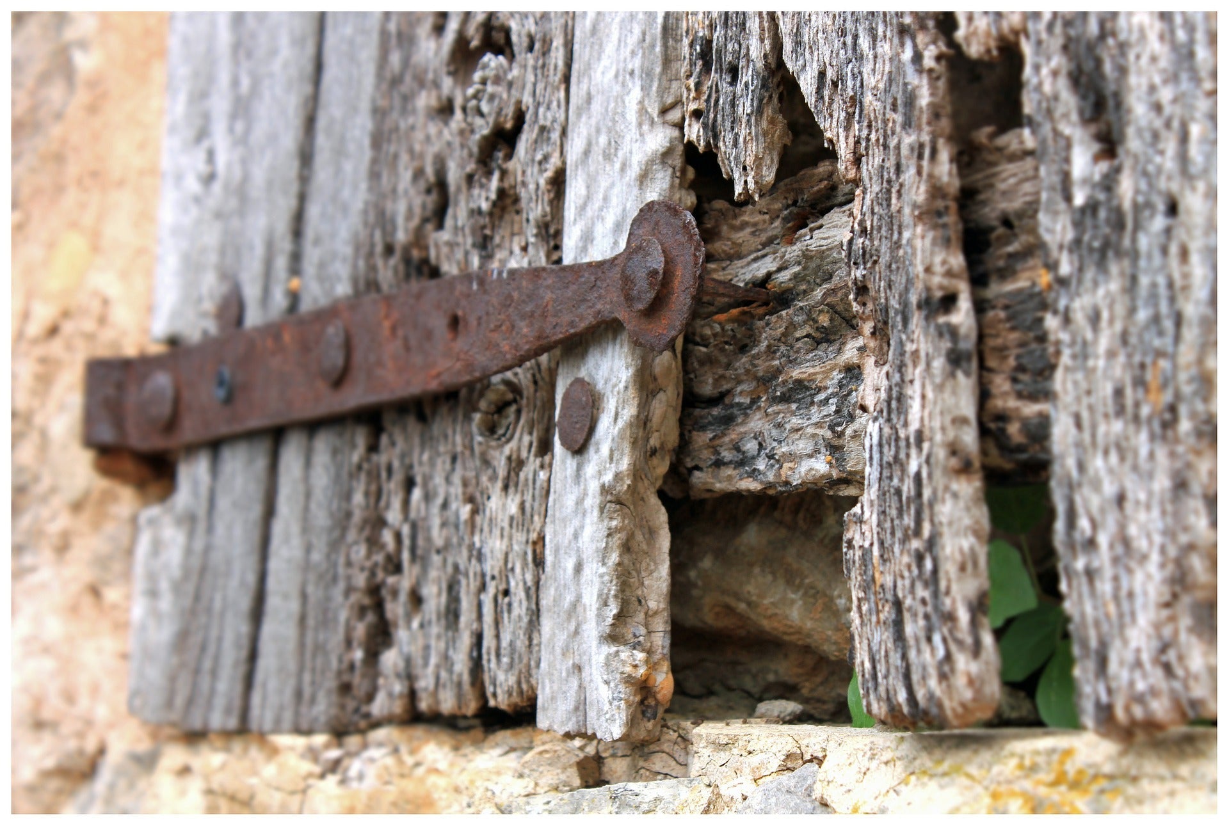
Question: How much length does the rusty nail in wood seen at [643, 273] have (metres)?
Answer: Best guess, 0.027 m.

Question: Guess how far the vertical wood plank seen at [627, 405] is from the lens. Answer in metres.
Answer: 0.539 m from the camera.

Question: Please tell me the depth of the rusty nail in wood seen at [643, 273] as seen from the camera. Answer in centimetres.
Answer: The depth is 52.4 cm.

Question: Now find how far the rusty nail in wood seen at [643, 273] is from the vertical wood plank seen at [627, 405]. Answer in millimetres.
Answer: About 51 mm.

